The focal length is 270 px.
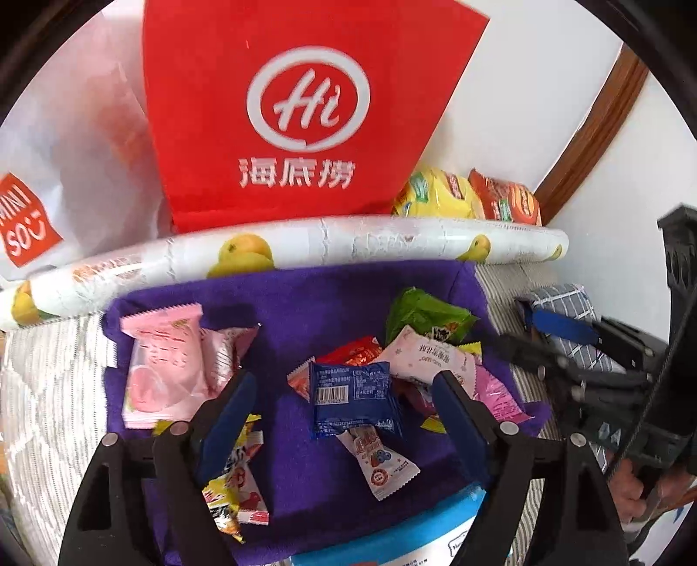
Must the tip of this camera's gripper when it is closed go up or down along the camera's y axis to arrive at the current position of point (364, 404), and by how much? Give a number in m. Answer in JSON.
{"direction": "down", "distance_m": 0.029}

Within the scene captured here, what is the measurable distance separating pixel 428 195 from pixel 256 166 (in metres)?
0.214

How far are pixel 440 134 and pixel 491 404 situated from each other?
0.355m

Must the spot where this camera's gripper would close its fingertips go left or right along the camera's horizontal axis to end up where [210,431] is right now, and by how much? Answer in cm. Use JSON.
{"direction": "left", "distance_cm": 4.1}

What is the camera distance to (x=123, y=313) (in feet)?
0.505

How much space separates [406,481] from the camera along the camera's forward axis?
16.7cm

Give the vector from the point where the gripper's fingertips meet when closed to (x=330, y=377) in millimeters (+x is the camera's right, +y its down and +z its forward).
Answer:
(-9, 15, 44)

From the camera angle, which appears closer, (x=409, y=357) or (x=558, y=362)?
(x=558, y=362)

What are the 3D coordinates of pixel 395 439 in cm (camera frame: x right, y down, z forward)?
(4.1, 10.9, 19.1)

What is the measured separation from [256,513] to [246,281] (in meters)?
0.174

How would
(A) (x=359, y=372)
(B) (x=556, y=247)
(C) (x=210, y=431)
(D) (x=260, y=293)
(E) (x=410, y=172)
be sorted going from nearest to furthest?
(C) (x=210, y=431), (A) (x=359, y=372), (D) (x=260, y=293), (E) (x=410, y=172), (B) (x=556, y=247)

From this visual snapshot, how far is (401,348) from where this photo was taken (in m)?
0.194

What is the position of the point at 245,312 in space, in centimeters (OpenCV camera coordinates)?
(-8.1, 0.9, 21.2)

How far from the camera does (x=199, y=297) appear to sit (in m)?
0.189

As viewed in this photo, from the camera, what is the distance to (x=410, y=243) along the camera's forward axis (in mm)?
239

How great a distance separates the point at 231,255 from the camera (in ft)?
0.600

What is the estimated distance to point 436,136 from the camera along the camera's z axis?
1.046ft

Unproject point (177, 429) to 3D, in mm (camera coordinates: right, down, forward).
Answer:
(-52, 40, 65)

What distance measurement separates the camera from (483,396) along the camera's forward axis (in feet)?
0.563

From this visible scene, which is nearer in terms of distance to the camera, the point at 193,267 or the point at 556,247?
the point at 193,267

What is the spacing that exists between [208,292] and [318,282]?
0.301 feet

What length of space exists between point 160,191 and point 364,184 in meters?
0.197

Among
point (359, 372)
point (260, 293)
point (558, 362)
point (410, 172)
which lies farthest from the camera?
point (410, 172)

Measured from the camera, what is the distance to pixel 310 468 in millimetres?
171

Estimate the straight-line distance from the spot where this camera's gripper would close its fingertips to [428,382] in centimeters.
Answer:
7.6

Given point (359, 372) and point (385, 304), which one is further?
point (385, 304)

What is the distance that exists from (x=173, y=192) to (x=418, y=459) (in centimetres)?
30.0
